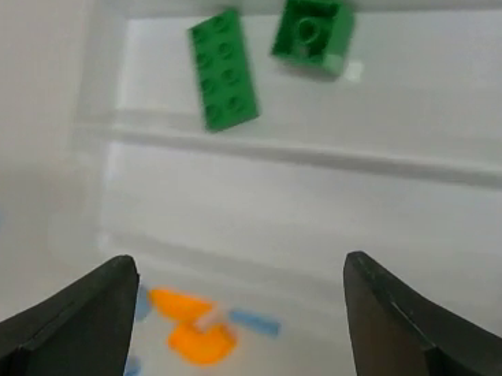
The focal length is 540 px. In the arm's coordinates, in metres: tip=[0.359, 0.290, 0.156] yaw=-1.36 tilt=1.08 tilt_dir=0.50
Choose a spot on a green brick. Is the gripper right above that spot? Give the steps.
Green brick: pixel (230, 103)
Spot straight below the gripper: (376, 265)
Offset right in the picture: about -0.072 m
Offset up in the picture: about 0.088 m
Picture right, in the arm's axes = (cos(yaw), sin(yaw)) = (cos(-1.36), sin(-1.36)) = (0.209, -0.978)
Picture up, in the arm's axes = (-sin(yaw), cos(yaw)) = (0.978, 0.209)
Move = offset right * picture right + offset up * picture up = -0.072 * (0.209, -0.978) + 0.088 * (0.978, 0.209) = (0.071, 0.089) m
Goal = tip + move = (0.359, 0.290) + (0.071, 0.089) = (0.430, 0.379) m
Distance to move = sqrt(0.071^2 + 0.089^2) = 0.114 m
Lined up (within 0.02 m)? 0.114 >= 0.02, so no
